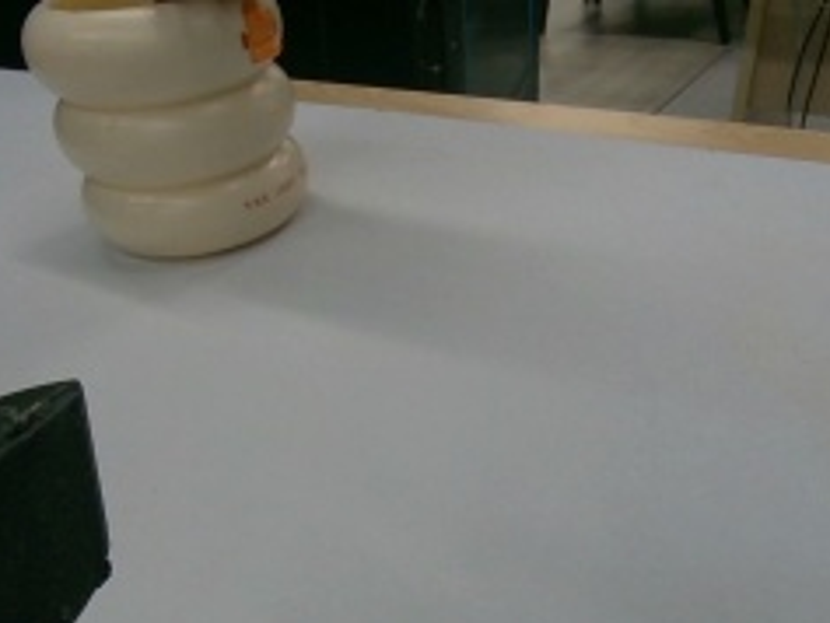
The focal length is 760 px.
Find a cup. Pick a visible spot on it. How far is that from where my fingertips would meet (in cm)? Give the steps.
Where the fingertips would meet: pixel (483, 463), depth ≈ 11.2 cm
Cup: pixel (173, 127), depth ≈ 29.6 cm
Forward = object depth − fingertip depth = 29.6 − 11.2 = 18.4 cm
Right of the fingertips ≈ -10.6 cm
Down from the fingertips ≈ -12.0 cm
Straight-line distance = √(forward² + right² + down²) = √(18.4² + (-10.6)² + (-12.0)²) = 24.4 cm
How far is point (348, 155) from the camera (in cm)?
41.7
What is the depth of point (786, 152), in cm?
41.5
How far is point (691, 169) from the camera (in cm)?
36.2
